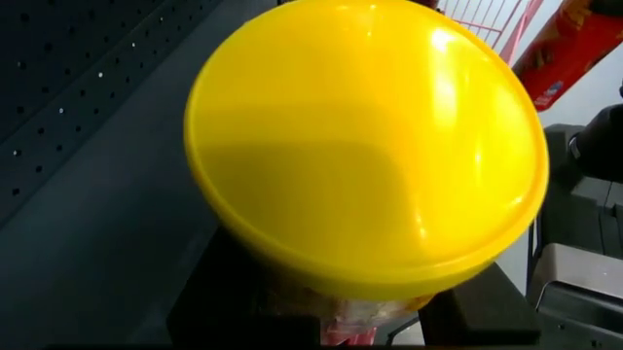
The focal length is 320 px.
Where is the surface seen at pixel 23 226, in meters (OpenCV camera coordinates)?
(-0.238, 0.036, 0.262)

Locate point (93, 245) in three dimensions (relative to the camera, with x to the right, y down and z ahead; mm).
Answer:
(-174, 51, 254)

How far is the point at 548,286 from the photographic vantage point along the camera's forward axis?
1.205 ft

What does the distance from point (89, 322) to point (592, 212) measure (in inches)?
22.06

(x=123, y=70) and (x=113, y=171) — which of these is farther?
(x=123, y=70)

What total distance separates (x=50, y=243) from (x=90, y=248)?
0.034 meters

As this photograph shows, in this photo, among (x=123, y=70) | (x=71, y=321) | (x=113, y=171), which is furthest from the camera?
(x=123, y=70)

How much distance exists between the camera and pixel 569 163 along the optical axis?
44.0 centimetres

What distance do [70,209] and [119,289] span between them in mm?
89

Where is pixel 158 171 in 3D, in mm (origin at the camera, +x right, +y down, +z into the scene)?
(-139, -10, 289)

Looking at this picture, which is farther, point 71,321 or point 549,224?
point 549,224

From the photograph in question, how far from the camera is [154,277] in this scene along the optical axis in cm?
24.6

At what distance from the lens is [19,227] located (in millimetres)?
262

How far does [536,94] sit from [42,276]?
511 millimetres

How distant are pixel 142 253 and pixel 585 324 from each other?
46.6 cm

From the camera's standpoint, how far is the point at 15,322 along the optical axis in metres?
0.226

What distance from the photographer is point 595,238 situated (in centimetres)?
39.0

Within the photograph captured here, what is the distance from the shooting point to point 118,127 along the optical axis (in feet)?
1.054

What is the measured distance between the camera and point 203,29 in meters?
0.416

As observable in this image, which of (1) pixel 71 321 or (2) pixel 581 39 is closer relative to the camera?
(1) pixel 71 321

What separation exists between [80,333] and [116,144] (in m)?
0.169

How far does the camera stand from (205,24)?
422 millimetres

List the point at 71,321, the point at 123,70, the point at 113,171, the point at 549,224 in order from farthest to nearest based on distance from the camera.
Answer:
1. the point at 549,224
2. the point at 123,70
3. the point at 113,171
4. the point at 71,321
